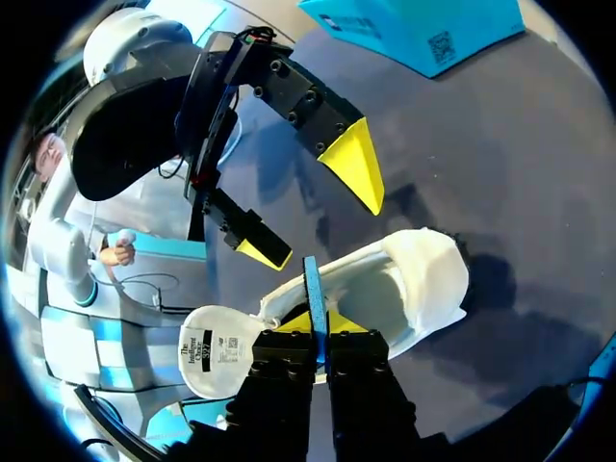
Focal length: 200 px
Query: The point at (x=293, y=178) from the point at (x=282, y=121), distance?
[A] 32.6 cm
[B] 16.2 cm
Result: [B]
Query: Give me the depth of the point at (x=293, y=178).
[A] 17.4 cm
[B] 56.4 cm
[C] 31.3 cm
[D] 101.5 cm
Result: [C]
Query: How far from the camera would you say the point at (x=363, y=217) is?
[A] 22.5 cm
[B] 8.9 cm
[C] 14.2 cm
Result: [A]
